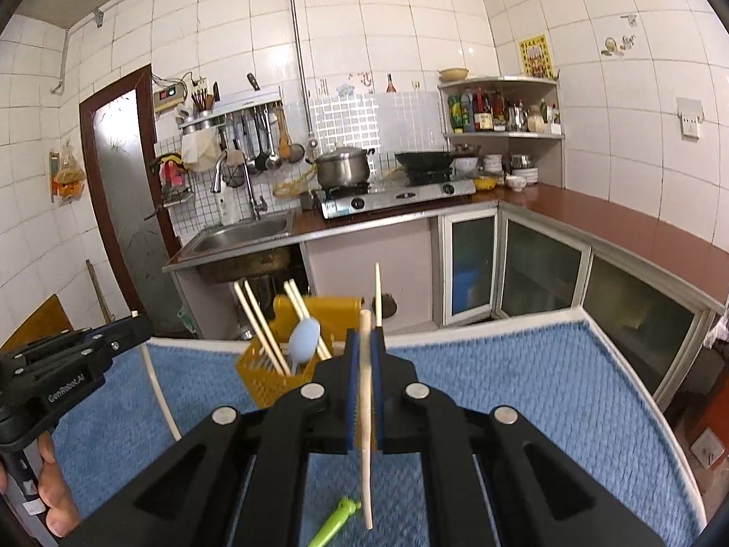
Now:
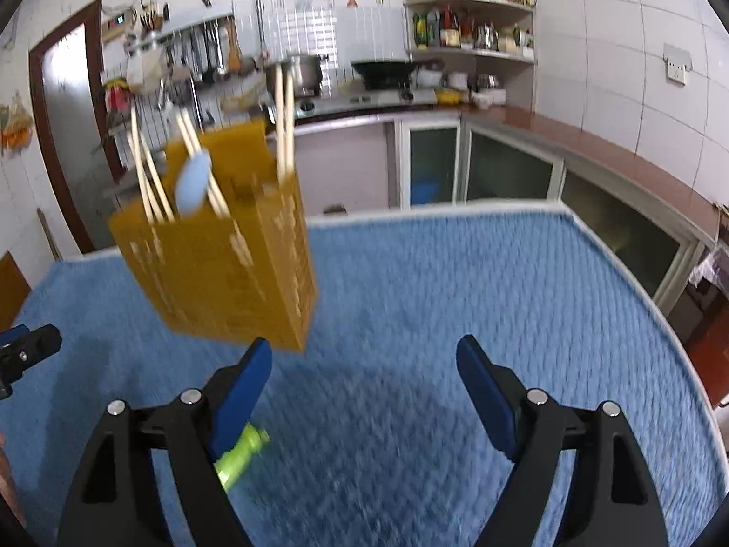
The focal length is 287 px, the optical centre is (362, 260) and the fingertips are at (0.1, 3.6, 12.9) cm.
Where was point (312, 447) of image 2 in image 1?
[389, 511]
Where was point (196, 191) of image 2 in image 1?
[309, 347]
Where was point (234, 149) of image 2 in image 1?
[336, 316]
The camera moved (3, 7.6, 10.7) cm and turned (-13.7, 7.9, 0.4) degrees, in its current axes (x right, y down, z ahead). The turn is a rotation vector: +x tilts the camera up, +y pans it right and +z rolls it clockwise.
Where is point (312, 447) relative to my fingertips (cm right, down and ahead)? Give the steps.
Match in image 1: (389, 511)
Lens distortion: too large to triangulate
Depth by eye ~ 16.0 cm
Right of the camera ~ -3.4 cm
Down from the camera ~ 12.5 cm
From the fingertips = (right, down, depth) - fingertips = (-3.4, 12.5, 16.0) - (0.1, 3.6, 12.9) = (-3.5, 8.9, 3.1) cm
Would the fingertips close on that exact spot? no
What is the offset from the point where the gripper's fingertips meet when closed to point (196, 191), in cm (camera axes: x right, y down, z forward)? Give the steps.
Match in image 1: (309, 347)
Lens distortion: too large to triangulate
Depth by eye ~ 19.1 cm
Right of the camera ~ -12.8 cm
Down from the camera ~ -5.3 cm
From the fingertips = (right, down, depth) - fingertips = (-12.8, -5.3, 19.1) - (0.1, 3.6, 12.9) = (-12.9, -8.9, 6.2) cm
Would the fingertips close on that exact spot? no
